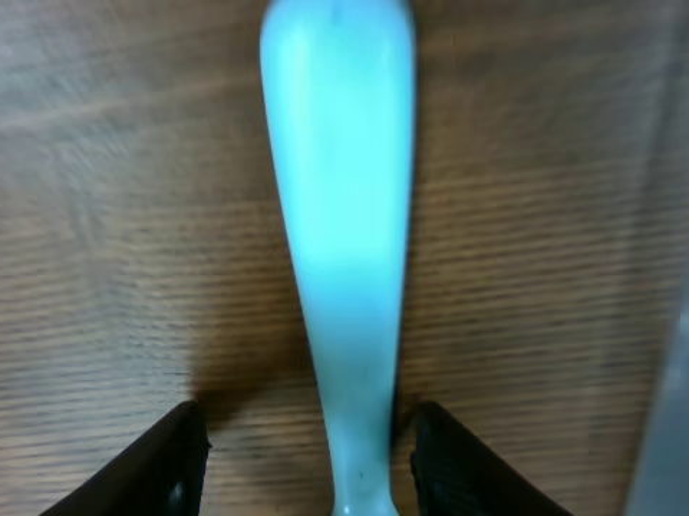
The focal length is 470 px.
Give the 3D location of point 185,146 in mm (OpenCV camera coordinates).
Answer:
(-27, -19, 76)

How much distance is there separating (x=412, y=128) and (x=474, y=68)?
1.4 cm

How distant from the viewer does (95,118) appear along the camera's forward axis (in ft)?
0.24

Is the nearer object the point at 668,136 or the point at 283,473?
the point at 668,136

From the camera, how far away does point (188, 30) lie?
70 mm

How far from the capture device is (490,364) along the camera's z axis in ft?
0.32

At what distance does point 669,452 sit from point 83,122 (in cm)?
13.8

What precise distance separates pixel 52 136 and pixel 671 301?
117mm

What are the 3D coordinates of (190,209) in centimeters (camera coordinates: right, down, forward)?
(-2.7, -0.8, 8.1)

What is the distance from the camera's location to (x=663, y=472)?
0.366ft

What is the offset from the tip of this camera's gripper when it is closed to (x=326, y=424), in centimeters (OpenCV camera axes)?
(0.4, 0.0, 0.1)

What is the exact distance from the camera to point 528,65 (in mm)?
75

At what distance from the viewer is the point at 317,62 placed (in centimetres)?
6.6

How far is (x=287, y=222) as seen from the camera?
78 mm

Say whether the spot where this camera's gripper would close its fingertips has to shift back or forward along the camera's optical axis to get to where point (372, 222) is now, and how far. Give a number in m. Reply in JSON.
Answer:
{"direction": "back", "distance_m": 0.018}

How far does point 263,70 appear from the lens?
0.07m

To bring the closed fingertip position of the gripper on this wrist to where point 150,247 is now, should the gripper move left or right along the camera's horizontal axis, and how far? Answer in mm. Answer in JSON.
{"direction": "left", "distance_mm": 28}

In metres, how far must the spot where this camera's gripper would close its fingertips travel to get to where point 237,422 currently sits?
0.02

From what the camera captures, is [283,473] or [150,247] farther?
[283,473]

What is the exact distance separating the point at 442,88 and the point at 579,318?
53 millimetres

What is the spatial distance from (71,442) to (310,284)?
0.222 feet

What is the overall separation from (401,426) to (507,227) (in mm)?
48

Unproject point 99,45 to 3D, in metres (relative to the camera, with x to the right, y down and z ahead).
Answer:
(-0.038, -0.033, 0.070)

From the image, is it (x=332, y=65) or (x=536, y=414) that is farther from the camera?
(x=536, y=414)

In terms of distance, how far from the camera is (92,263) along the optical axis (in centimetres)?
8.3
